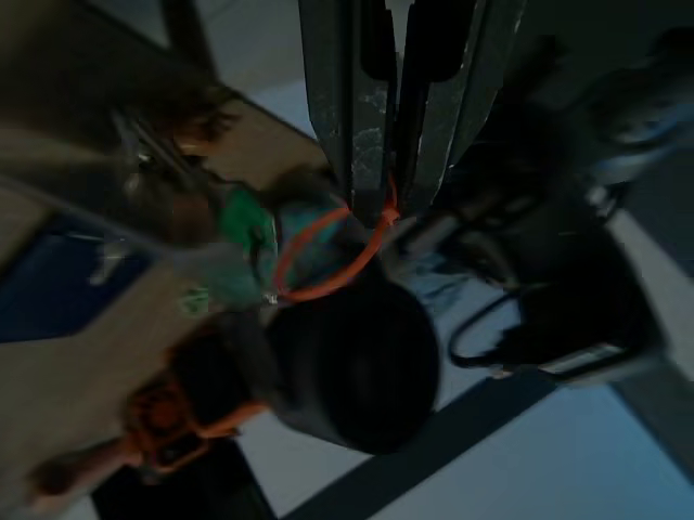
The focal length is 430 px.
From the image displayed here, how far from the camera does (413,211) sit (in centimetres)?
9.5

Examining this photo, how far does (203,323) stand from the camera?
40.0 centimetres

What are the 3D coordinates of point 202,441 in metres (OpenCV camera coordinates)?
(-0.153, 0.184, 0.447)

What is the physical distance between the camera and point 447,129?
74mm

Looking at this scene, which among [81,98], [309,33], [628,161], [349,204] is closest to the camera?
[309,33]

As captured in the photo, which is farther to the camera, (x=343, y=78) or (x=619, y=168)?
(x=619, y=168)

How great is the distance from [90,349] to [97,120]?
0.750 ft

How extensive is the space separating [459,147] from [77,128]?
15.0cm

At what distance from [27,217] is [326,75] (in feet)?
0.592

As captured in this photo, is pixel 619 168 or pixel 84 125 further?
pixel 619 168

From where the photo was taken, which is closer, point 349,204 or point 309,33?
point 309,33

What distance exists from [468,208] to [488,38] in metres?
0.126

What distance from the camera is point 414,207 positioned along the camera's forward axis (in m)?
0.093

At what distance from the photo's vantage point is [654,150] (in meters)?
0.235

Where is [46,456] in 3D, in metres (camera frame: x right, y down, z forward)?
(-0.326, 0.205, 0.456)

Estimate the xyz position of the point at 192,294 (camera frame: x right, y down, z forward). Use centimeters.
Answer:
(-12.4, 2.2, 34.0)

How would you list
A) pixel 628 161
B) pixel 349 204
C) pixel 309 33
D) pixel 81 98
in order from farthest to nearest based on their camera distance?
1. pixel 628 161
2. pixel 81 98
3. pixel 349 204
4. pixel 309 33

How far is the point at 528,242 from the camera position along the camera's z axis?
0.177 meters

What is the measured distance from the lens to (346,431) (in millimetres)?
341

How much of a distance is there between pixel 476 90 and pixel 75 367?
1.231ft

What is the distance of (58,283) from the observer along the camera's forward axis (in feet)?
0.738

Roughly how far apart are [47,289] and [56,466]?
0.370 metres

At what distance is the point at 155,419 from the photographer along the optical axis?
1.429 ft
